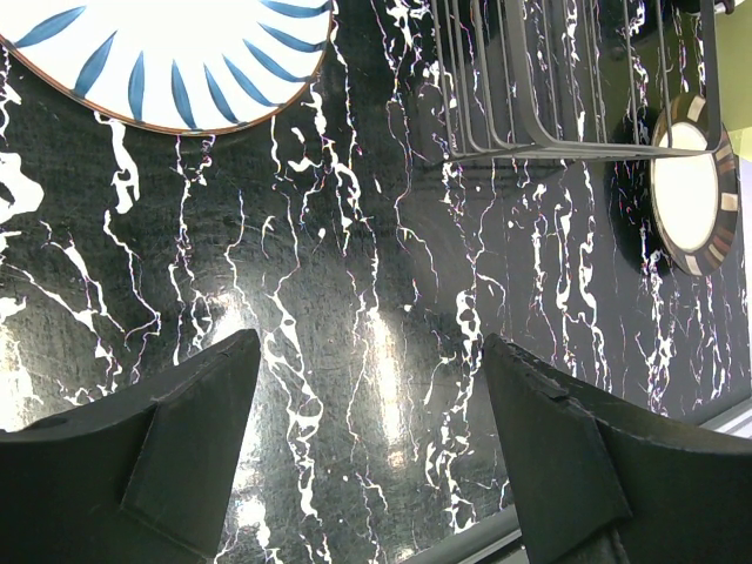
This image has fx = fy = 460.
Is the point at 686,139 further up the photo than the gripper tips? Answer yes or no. yes
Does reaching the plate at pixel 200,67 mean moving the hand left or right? left
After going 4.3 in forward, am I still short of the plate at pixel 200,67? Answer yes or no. yes
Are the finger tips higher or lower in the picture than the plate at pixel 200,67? lower
